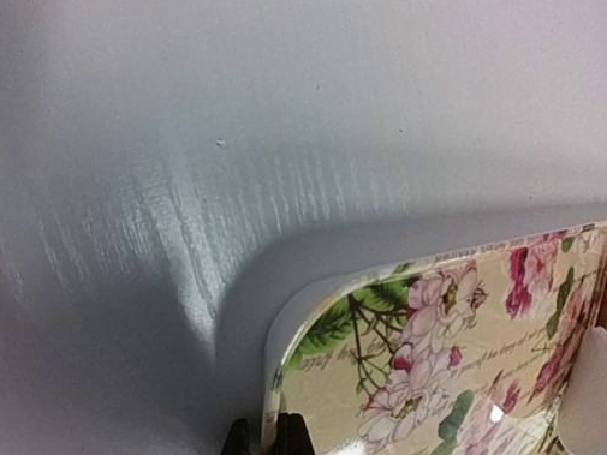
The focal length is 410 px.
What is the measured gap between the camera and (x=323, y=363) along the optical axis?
0.10m

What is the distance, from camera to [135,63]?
6.4 cm

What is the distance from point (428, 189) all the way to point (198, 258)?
6.4 centimetres

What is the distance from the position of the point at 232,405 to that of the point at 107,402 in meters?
0.03

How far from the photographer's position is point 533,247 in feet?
0.47

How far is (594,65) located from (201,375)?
0.707 ft

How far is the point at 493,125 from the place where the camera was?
0.12m

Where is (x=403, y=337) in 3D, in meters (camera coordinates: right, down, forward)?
(0.029, 0.031, 0.112)

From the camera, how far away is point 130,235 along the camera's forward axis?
70 mm

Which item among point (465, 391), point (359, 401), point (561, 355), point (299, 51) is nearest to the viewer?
point (299, 51)

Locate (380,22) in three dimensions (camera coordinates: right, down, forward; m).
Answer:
(0.019, -0.049, 0.088)

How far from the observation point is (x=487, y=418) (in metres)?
0.16

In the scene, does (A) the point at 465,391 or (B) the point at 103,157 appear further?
(A) the point at 465,391

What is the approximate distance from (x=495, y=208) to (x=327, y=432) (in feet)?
0.29

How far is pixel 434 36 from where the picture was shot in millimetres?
98

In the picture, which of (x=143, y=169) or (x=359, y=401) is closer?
(x=143, y=169)

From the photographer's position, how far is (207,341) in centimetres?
8.3

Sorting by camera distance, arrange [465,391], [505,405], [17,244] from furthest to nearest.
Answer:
[505,405]
[465,391]
[17,244]

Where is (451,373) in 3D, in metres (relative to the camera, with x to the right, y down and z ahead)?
(0.053, 0.051, 0.132)

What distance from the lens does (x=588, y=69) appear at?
154 mm

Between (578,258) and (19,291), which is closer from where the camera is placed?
(19,291)

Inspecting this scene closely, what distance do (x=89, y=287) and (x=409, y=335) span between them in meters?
0.09

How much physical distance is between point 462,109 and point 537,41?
58 mm
